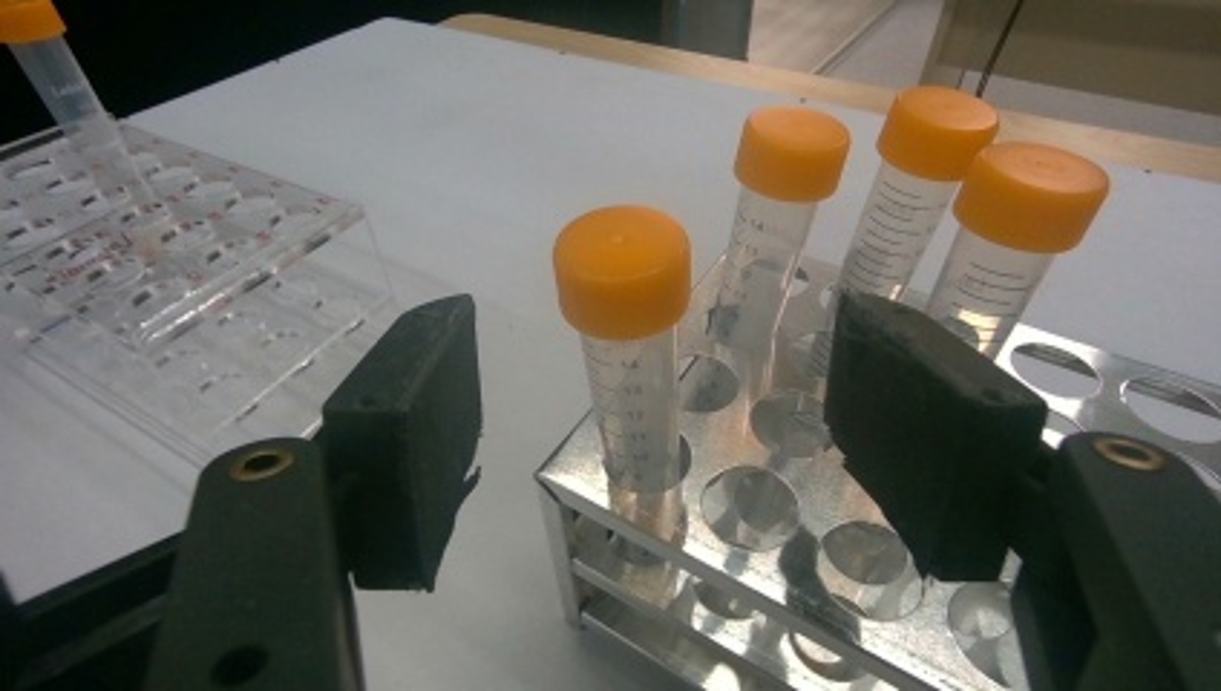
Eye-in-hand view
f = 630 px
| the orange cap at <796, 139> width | 0.020 meters. |
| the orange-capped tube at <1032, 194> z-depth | 0.100 meters. |
